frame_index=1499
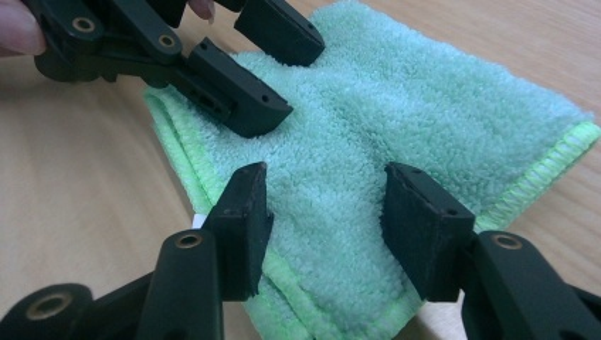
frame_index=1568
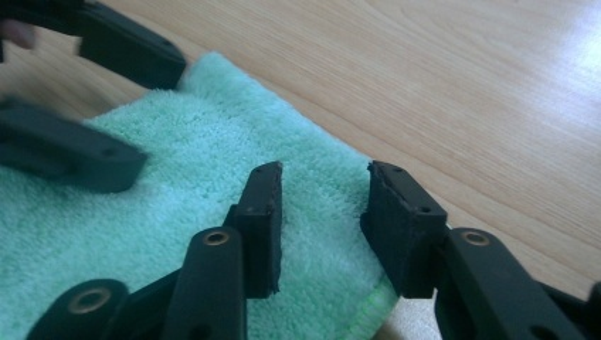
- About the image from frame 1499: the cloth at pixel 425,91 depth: 102 millimetres
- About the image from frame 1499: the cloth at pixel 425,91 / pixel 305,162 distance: 47 millimetres
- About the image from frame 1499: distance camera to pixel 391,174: 85 millimetres
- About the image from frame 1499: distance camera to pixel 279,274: 82 millimetres
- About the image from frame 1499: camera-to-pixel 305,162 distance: 100 millimetres
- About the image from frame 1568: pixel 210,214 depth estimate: 93 millimetres
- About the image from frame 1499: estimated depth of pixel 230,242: 67 millimetres
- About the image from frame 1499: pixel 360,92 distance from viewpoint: 108 millimetres
